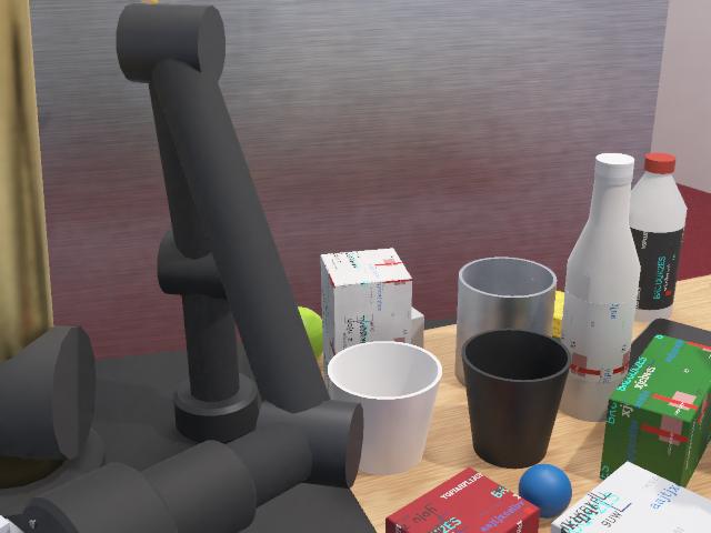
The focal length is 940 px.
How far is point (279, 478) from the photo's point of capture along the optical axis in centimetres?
56.9

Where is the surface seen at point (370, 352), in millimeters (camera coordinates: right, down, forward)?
(13, 73, 793)

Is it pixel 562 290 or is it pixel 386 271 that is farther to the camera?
pixel 562 290

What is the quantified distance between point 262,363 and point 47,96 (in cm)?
70.5

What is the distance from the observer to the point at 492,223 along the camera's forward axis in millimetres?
1389

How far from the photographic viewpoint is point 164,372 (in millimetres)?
911

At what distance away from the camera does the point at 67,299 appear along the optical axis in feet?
4.209

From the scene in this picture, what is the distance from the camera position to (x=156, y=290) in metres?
1.308

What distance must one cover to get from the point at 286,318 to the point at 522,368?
0.879ft

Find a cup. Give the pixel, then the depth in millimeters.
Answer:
(513, 405), 728 millimeters

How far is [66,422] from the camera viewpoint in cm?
67.8

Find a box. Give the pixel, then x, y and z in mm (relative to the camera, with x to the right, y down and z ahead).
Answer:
(661, 412), at (228, 109, 701)

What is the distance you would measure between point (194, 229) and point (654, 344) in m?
0.395

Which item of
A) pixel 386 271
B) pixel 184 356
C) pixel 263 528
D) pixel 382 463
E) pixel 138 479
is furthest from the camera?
pixel 184 356

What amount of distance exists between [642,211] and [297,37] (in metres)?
0.510

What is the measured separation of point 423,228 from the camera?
136.6cm

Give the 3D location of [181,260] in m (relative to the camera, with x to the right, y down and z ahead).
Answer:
(-0.137, -0.005, 0.742)

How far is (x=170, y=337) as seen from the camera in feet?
4.400

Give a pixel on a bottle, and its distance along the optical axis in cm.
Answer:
[601,294], 77.5 cm

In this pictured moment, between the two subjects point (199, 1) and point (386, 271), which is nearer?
point (386, 271)

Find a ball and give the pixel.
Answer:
[546, 490]
